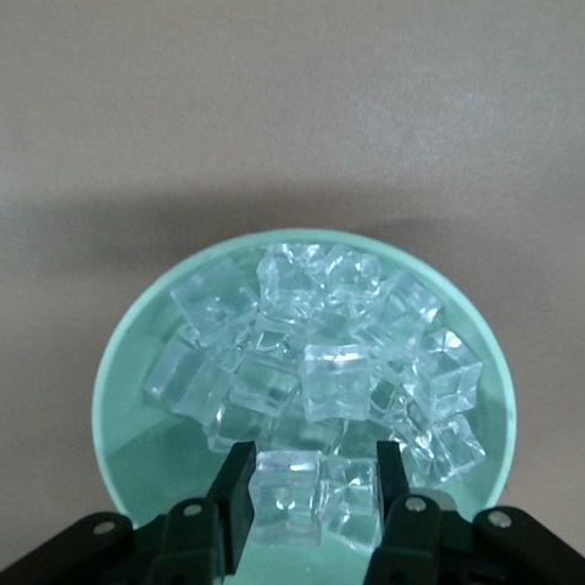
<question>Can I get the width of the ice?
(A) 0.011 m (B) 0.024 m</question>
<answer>B</answer>
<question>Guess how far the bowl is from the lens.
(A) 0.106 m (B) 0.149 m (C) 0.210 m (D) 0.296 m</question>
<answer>B</answer>
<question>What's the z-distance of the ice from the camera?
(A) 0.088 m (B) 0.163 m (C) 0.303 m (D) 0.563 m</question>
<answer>B</answer>
